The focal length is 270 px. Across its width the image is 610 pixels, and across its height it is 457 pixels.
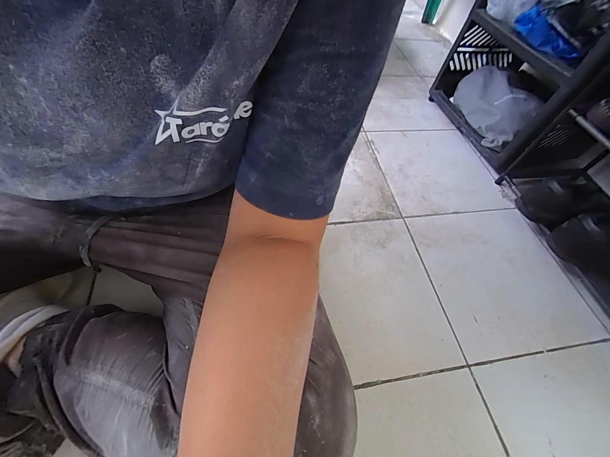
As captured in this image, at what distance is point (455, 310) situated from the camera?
497 mm

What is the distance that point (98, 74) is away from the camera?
15.6 centimetres

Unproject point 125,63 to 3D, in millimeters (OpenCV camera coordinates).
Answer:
(-105, -96, 159)

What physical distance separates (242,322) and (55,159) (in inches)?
6.55

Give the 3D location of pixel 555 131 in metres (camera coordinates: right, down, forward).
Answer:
(0.552, -0.214, 0.598)

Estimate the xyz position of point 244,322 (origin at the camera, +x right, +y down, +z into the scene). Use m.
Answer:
(-0.039, 0.060, 0.174)

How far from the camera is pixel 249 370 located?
15.8cm

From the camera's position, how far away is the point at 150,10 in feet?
0.481

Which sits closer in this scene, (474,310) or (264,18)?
(264,18)

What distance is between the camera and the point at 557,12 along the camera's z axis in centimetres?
61.1

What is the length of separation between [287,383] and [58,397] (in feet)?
0.809

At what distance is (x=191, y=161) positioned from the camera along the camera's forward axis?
0.214m

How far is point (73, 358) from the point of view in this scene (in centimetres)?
26.3

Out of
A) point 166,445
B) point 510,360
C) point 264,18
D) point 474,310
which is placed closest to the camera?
point 264,18

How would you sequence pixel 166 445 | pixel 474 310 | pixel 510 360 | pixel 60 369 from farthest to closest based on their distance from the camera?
pixel 474 310
pixel 510 360
pixel 60 369
pixel 166 445

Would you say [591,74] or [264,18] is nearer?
[264,18]

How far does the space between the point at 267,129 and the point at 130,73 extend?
87 millimetres

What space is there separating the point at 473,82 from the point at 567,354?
0.730 metres

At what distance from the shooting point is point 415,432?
38.4cm

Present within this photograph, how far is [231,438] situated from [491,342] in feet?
1.611

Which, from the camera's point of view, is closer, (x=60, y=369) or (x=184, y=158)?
(x=184, y=158)

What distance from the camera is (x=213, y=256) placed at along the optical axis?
0.293 meters

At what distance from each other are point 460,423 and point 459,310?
6.99 inches
